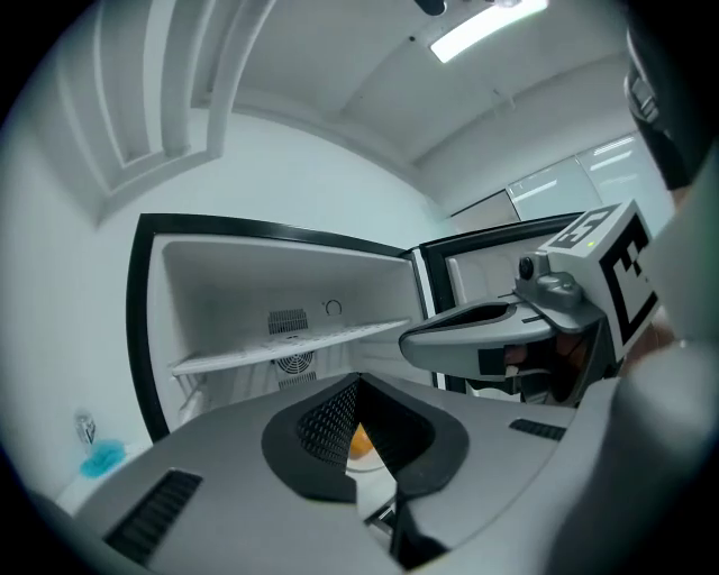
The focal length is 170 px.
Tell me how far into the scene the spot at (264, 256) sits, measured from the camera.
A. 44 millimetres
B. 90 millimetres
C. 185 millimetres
C
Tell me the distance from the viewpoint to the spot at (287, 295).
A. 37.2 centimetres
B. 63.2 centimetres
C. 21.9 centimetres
A
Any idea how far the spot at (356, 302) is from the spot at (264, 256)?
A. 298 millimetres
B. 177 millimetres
A
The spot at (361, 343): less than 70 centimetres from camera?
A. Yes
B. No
A
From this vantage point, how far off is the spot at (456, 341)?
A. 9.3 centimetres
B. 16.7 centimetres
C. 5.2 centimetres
A
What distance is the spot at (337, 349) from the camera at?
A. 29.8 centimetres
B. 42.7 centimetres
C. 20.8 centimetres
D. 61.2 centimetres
B
